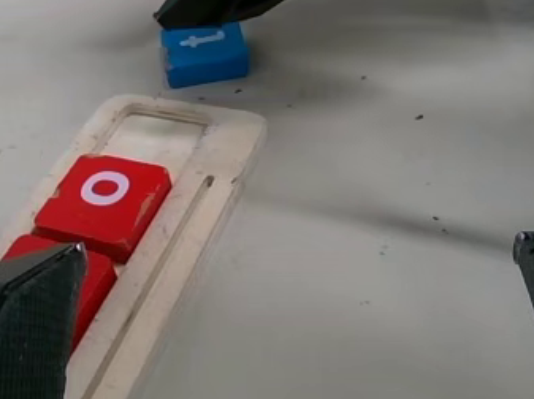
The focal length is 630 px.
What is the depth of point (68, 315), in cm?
9.8
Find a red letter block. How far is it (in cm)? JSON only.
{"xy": [105, 205], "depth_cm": 18.2}
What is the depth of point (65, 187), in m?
0.188
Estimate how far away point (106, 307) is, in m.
0.161
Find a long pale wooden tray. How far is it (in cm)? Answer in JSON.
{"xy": [111, 358], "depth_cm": 15.3}
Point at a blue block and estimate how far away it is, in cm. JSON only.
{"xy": [203, 54], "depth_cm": 22.8}
